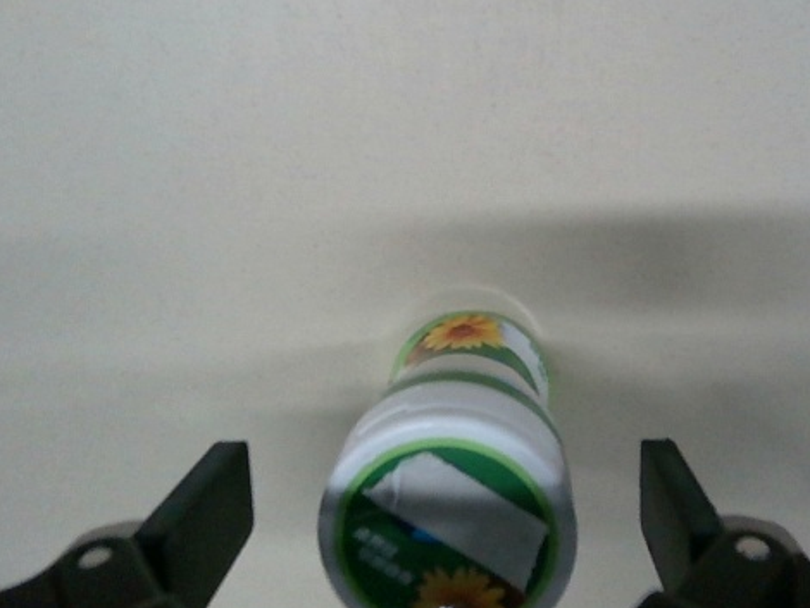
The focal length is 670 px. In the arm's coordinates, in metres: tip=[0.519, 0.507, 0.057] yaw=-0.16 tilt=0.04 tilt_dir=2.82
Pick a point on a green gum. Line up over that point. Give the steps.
Green gum: at (454, 484)
Going straight down, the gripper lands at: (448, 445)
Error right in the picture: about 0.004 m
Error up in the picture: about 0.003 m
Picture right, in the arm's axes = (cos(yaw), sin(yaw)) = (cos(-0.16), sin(-0.16)) = (0.987, -0.159)
Picture up, in the arm's axes = (-sin(yaw), cos(yaw)) = (0.159, 0.987)
Move = error right * picture right + error up * picture up = 0.004 * (0.987, -0.159) + 0.003 * (0.159, 0.987) = (0.004, 0.002) m
Goal = tip + move = (0.519, 0.507) + (0.004, 0.002) = (0.523, 0.509) m
Distance to move = sqrt(0.004^2 + 0.002^2) = 0.004 m
Already lined up (within 0.02 m)? 0.004 < 0.02, so yes
